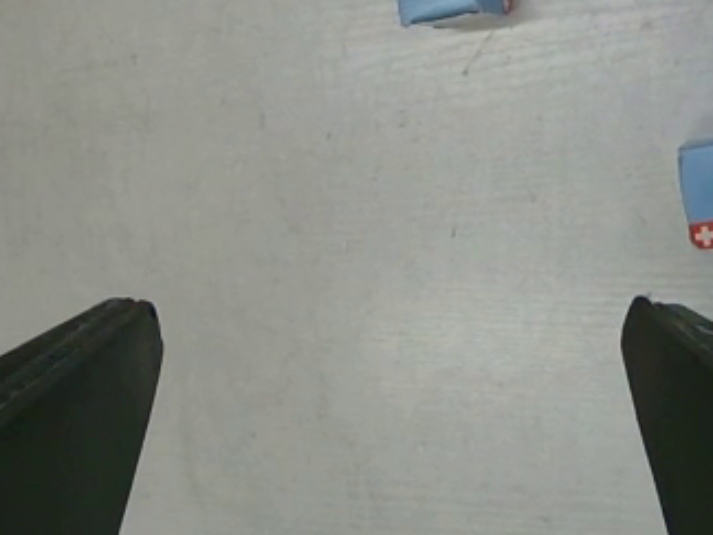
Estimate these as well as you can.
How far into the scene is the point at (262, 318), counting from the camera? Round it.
43 centimetres

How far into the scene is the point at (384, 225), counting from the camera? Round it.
39 centimetres

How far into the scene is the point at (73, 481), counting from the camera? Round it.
12 centimetres

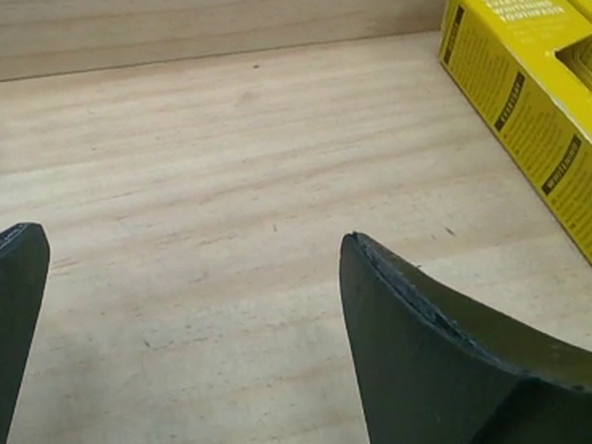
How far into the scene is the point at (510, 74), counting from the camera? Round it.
22 centimetres

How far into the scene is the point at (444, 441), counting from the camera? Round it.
9 centimetres

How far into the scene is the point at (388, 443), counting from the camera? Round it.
12 centimetres

